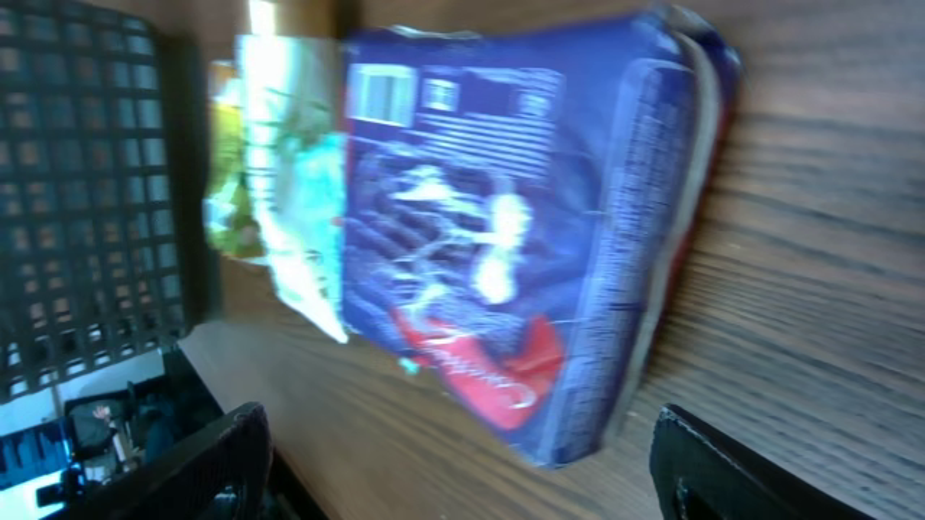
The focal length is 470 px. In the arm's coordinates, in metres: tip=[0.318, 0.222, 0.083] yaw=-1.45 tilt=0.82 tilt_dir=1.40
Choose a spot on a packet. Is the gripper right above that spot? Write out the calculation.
Packet: pixel (535, 136)
Where the gripper would land: (571, 367)
Offset right in the picture ≈ -0.013 m
Offset up in the picture ≈ 0.059 m
Picture right, in the arm's axes = (cos(yaw), sin(yaw)) = (cos(-1.45), sin(-1.45)) = (0.121, -0.993)
Picture up, in the arm's axes = (-sin(yaw), cos(yaw)) = (0.993, 0.121)
Move = offset right × picture right + offset up × picture up = -0.013 × (0.121, -0.993) + 0.059 × (0.993, 0.121) = (0.057, 0.020) m
Target = tip + move = (0.318, 0.222) + (0.057, 0.020) = (0.375, 0.242) m
Length of the move = √(0.057² + 0.020²) = 0.060 m
Lined up (within 0.02 m)? 0.060 ≥ 0.02, so no
